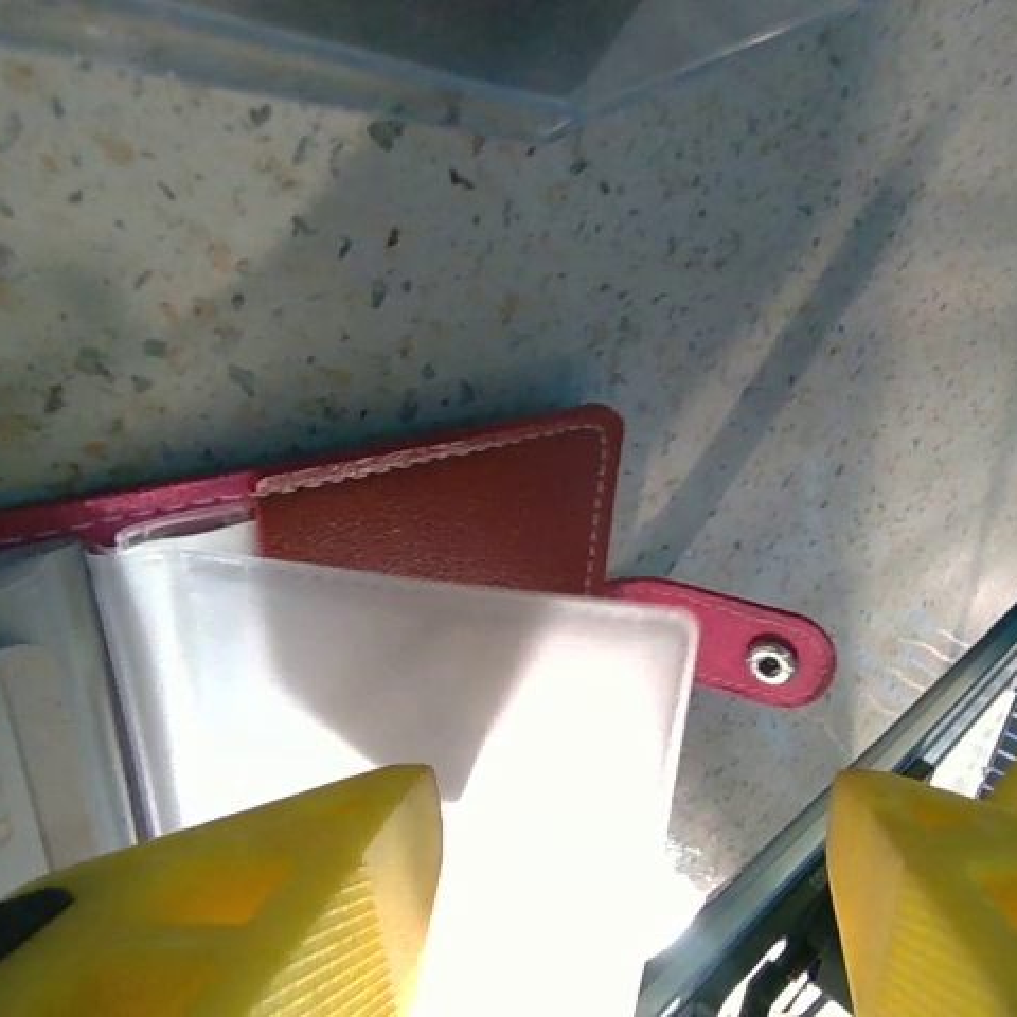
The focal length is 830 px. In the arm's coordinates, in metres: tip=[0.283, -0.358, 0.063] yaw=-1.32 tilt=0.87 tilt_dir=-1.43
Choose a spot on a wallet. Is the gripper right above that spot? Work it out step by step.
Wallet: pixel (501, 503)
Where the gripper would land: (574, 769)
Gap right in the image ≈ 0.018 m (measured in the arm's xy plane; from this camera angle, the point appears left of the landing spot)
Gap up in the image ≈ 0.015 m
Image right, in the arm's axes = (cos(yaw), sin(yaw)) = (cos(-1.32), sin(-1.32)) = (0.248, -0.969)
Image up, in the arm's axes = (-sin(yaw), cos(yaw)) = (0.969, 0.248)
Move = gap right × image right + gap up × image up = 0.018 × (0.248, -0.969) + 0.015 × (0.969, 0.248) = (0.019, -0.014) m
Target = tip + move = (0.283, -0.358) + (0.019, -0.014) = (0.302, -0.372) m
Distance to move = √(0.019² + (-0.014)²) = 0.024 m
Lined up (within 0.02 m)? 0.024 ≥ 0.02, so no
